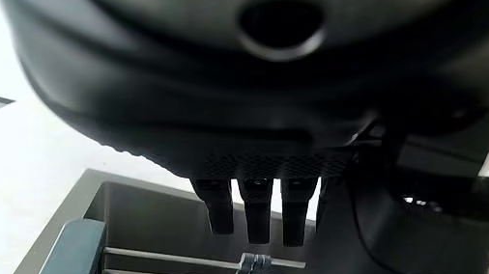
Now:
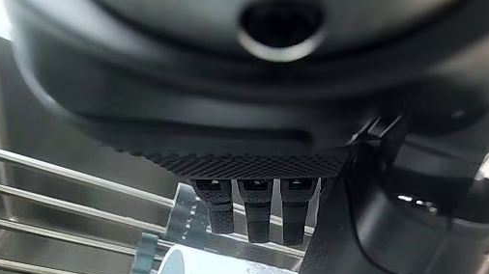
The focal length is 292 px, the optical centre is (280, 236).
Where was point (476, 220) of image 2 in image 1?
on the gripper
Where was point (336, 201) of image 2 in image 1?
on the gripper
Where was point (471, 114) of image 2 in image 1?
on the gripper
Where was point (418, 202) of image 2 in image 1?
on the gripper
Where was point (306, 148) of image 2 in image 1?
on the gripper
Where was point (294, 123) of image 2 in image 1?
on the gripper
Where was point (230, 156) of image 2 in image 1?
on the gripper
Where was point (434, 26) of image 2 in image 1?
on the gripper
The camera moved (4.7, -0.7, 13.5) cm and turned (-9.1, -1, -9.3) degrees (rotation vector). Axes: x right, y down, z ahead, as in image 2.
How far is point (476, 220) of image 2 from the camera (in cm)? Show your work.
In image 1: it moves with the camera, so can't triangulate
Depth ≈ 5.1 cm
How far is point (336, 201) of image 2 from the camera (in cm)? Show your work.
In image 1: it moves with the camera, so can't triangulate
Depth ≈ 6.4 cm
